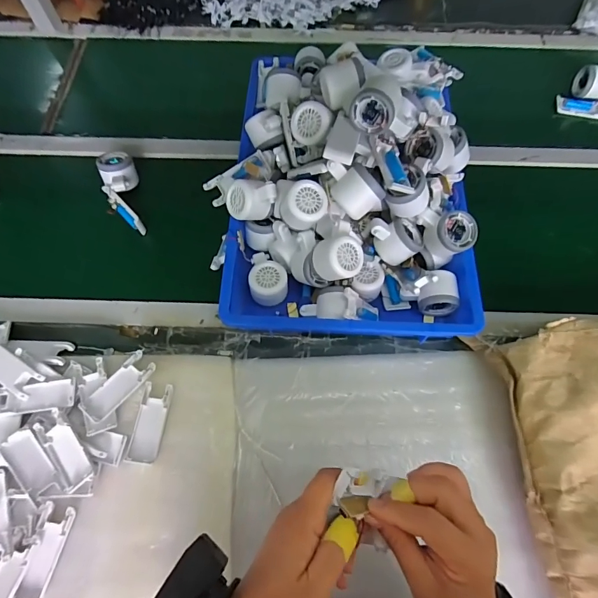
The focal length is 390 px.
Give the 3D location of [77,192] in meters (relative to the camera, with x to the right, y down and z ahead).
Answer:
(-0.409, -0.197, 0.716)

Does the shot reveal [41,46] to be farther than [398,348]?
Yes

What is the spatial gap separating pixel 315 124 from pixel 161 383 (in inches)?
16.66

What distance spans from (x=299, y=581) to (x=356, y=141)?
47.1 centimetres

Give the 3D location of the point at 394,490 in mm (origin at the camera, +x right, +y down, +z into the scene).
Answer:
(73, 145, 294)

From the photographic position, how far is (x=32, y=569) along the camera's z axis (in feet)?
1.505

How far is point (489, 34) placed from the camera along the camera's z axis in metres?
0.897

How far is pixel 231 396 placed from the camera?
54.9 cm

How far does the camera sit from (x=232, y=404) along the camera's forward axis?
21.47 inches

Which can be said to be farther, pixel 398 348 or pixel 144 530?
pixel 398 348

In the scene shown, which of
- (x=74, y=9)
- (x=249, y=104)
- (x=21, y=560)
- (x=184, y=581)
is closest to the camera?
(x=184, y=581)

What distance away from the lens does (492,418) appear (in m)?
0.525

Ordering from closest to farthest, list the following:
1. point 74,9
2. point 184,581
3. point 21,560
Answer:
point 184,581 → point 21,560 → point 74,9

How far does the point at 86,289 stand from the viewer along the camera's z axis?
726 millimetres

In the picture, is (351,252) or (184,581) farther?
(351,252)

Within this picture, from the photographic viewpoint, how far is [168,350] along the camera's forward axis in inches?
23.21

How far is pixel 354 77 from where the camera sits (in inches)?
20.87

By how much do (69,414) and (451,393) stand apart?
0.534m

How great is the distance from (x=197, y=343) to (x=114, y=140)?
1.538ft

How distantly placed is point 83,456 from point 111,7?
97.3 centimetres

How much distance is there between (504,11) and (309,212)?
0.941 metres

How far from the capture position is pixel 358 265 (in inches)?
20.54

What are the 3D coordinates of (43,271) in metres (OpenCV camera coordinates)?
(-0.479, -0.051, 0.726)
